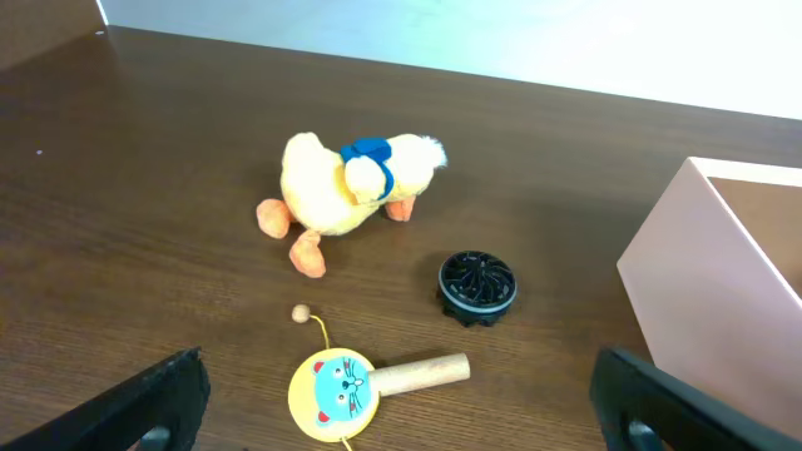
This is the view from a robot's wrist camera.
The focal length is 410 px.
Suppose the photo is turned upside down. Does the yellow plush duck end up nearer the top than the rattle?
=> No.
If the yellow plush duck slid straight toward the gripper, which way would it move across this image, right or left?
=> Right.
Sweeping left in the camera image, does the gripper travel away from or toward the yellow plush duck?
=> Toward.
If this photo were turned upside down, which would then appear higher in it: the rattle or the yellow plush duck?
=> The rattle.
